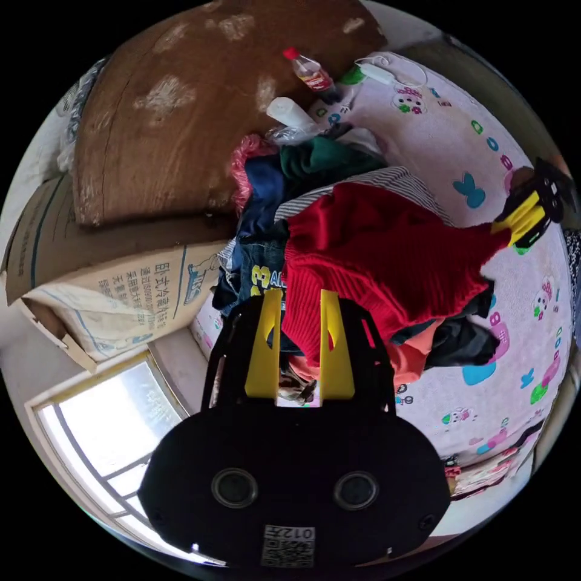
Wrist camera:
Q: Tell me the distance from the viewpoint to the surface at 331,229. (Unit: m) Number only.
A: 0.270
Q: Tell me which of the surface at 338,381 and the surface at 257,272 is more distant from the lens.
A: surface at 257,272
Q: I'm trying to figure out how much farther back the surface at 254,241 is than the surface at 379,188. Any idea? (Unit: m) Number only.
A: 0.109
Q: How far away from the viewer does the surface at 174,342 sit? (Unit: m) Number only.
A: 1.403
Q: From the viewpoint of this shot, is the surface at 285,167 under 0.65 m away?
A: yes
